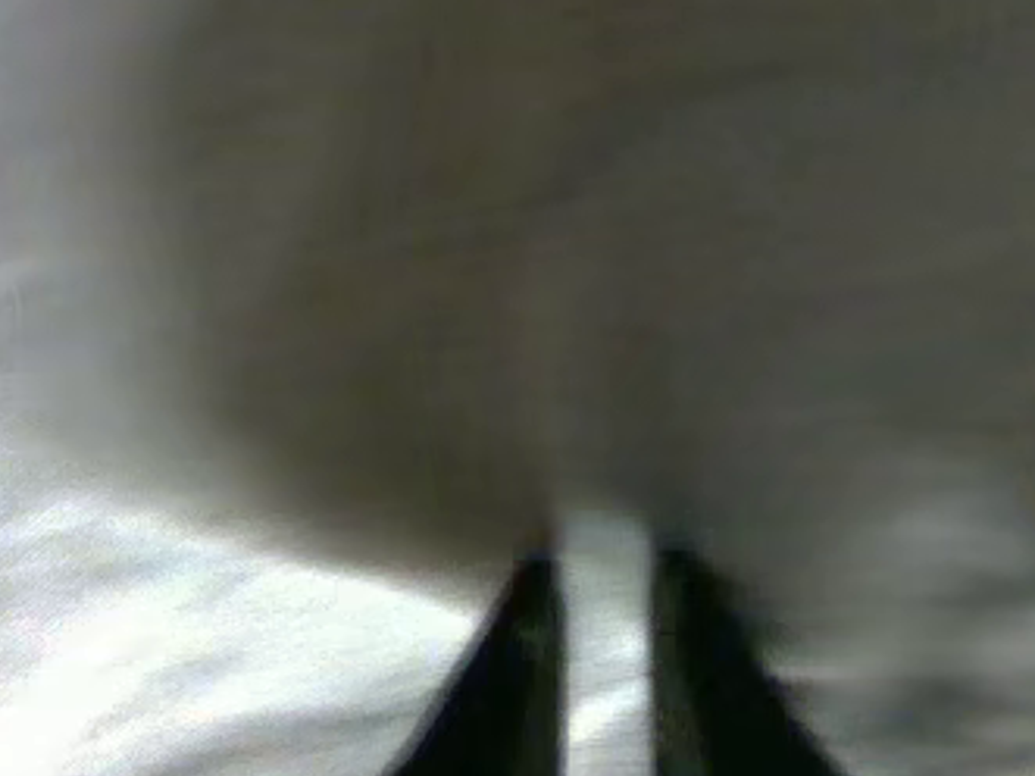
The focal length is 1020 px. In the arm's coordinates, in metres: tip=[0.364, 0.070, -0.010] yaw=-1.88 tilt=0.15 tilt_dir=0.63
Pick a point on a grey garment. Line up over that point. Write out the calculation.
Grey garment: pixel (839, 136)
Going straight down, the gripper lands at: (606, 614)
Error right in the picture ≈ 0.019 m
Error up in the picture ≈ 0.047 m
Picture right, in the arm's axes = (cos(yaw), sin(yaw)) = (cos(-1.88), sin(-1.88)) = (-0.304, -0.953)
Picture up, in the arm's axes = (-sin(yaw), cos(yaw)) = (0.953, -0.304)
Move = error right × picture right + error up × picture up = 0.019 × (-0.304, -0.953) + 0.047 × (0.953, -0.304) = (0.039, -0.032) m
New position = tip + move = (0.364, 0.070) + (0.039, -0.032) = (0.403, 0.038) m
Distance to move = √(0.039² + (-0.032)²) = 0.050 m
Lined up already (within 0.02 m)? 0.050 ≥ 0.02, so no
